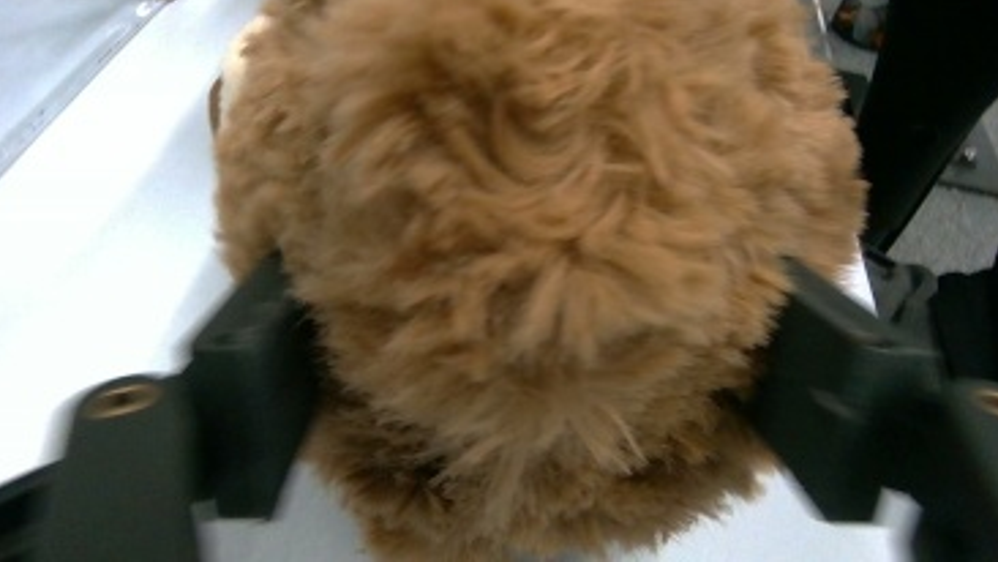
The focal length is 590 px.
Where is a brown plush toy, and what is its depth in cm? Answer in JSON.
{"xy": [538, 148], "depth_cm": 6.5}
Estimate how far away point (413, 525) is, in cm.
8.4
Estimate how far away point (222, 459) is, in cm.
6.9
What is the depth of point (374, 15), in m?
0.067
